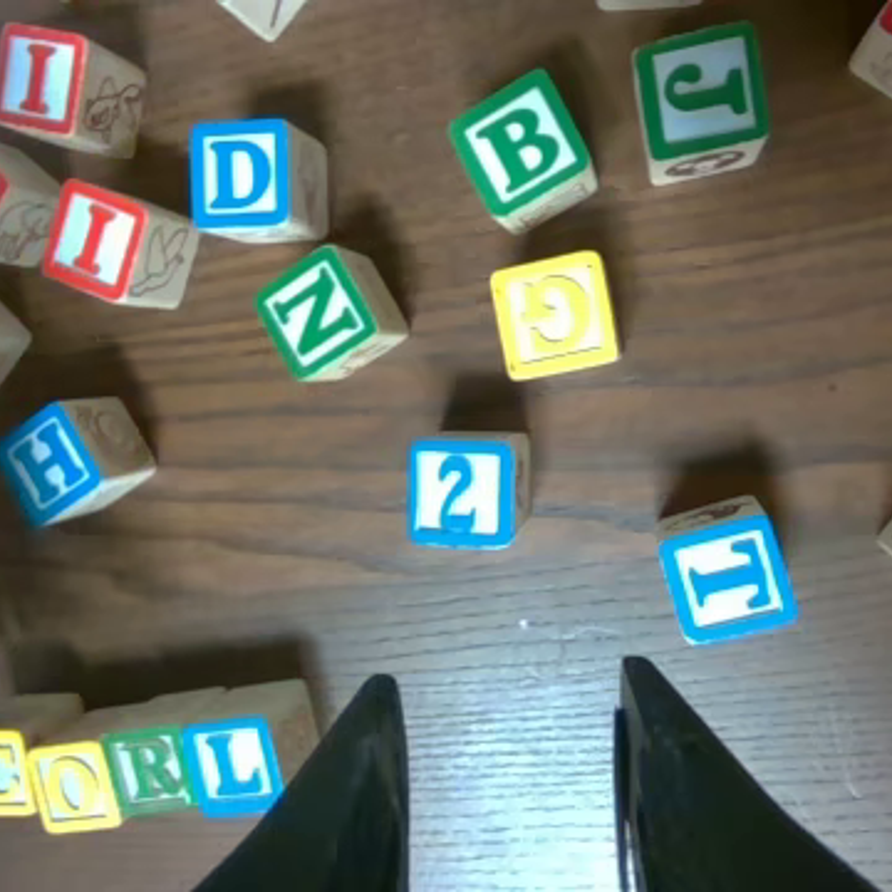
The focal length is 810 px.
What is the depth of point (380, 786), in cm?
7.0
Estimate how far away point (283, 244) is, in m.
0.259
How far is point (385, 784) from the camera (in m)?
0.074
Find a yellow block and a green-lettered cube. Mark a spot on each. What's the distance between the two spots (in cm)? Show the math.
Yellow block: pixel (553, 298), depth ~ 21.4 cm
Green-lettered cube: pixel (514, 135), depth ~ 21.2 cm
Difference across the image ~ 4.4 cm
Depth difference = 21.4 - 21.2 = 0.2 cm
Distance = sqrt(difference across the image**2 + depth difference**2) = sqrt(4.4**2 + 0.2**2) = 4.4 cm
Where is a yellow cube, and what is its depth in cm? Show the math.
Location: (75, 789)
Opposite edges: (69, 745), (81, 831)
Size in the image = sqrt((81 - 69)**2 + (831 - 745)**2) = 87 px
True size ~ 2.9 cm
Depth = focal length * true size / size in the image = 810 * 2.9 / 87 = 27.0 cm
